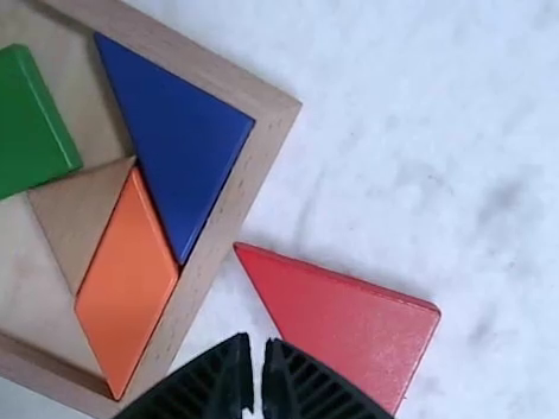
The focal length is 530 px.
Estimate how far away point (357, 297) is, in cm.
17.0
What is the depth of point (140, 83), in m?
0.15
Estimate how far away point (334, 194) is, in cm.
16.8
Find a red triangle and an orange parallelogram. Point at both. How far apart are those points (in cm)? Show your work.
Red triangle: at (353, 322), depth ~ 17.3 cm
Orange parallelogram: at (128, 285), depth ~ 16.4 cm
Gap across the image ~ 7.1 cm
Depth gap = 17.3 - 16.4 = 0.9 cm
Straight-line distance = sqrt(gap across the image**2 + depth gap**2) = sqrt(7.1**2 + 0.9**2) = 7.2 cm
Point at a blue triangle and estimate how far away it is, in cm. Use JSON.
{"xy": [175, 124], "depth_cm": 15.2}
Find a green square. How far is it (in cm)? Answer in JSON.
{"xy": [7, 124], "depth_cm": 15.1}
